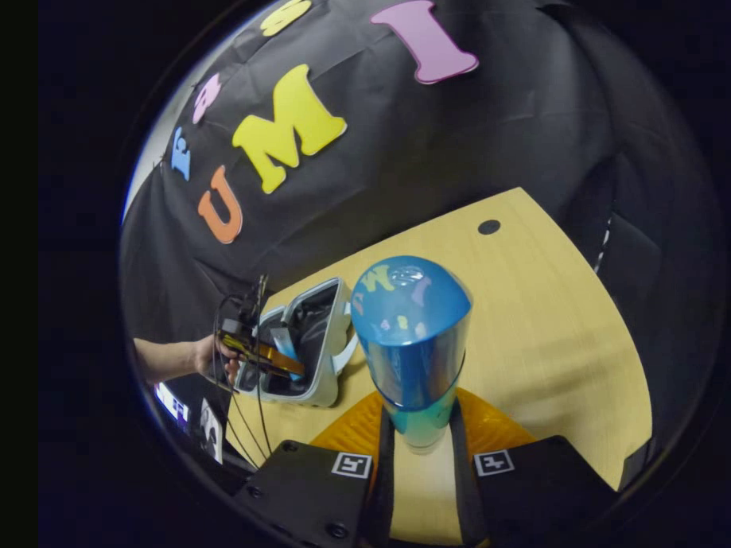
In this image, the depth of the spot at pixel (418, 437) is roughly 4.3 inches.
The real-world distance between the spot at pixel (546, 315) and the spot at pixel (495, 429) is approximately 11.5 inches.
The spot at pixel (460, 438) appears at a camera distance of 3.3 inches.
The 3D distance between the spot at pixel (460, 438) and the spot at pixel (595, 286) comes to 13.9 inches.
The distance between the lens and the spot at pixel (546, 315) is 11.5 inches.
